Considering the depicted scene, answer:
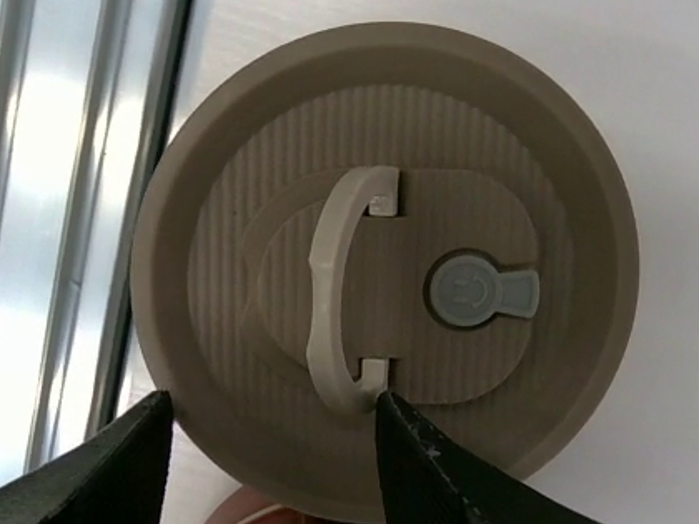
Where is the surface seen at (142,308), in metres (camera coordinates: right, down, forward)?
(-0.046, 0.010, 0.142)

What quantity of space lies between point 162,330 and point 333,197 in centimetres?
4.8

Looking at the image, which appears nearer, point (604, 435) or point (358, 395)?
point (358, 395)

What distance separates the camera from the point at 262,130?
14.5 cm

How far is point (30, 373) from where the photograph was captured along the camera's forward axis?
0.203 m

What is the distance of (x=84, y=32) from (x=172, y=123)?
0.037 metres

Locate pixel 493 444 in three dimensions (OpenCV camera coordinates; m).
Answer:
(0.033, 0.042, 0.150)

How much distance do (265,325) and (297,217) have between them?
2.5 centimetres

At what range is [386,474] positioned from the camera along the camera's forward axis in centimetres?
12.8

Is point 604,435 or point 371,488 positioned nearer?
point 371,488

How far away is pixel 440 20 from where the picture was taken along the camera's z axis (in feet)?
0.671

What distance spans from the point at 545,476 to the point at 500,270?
4.03 inches

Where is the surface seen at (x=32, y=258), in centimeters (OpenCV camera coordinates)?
(-10.1, -0.1, 20.0)

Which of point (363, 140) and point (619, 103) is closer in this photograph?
point (363, 140)

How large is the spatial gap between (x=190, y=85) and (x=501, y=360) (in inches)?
4.84

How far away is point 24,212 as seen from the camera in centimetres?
19.8

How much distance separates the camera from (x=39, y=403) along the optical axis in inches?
8.04

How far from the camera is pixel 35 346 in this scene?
0.665ft

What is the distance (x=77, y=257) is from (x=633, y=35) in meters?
0.183

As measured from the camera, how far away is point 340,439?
0.498 ft

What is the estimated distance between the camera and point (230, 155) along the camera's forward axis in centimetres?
14.5
